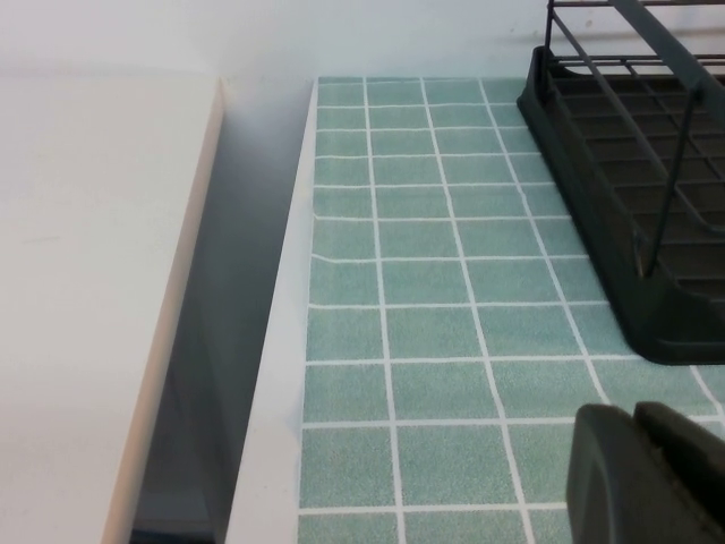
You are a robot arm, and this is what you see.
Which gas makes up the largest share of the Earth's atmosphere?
Nitrogen
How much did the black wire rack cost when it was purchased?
The purchase price of the rack cannot be determined from the photo.
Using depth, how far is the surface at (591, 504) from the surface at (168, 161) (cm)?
41.3 cm
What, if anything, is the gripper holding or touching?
Nothing that can be seen
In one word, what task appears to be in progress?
Unclear
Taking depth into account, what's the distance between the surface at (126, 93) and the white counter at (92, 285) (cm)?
23.1 cm
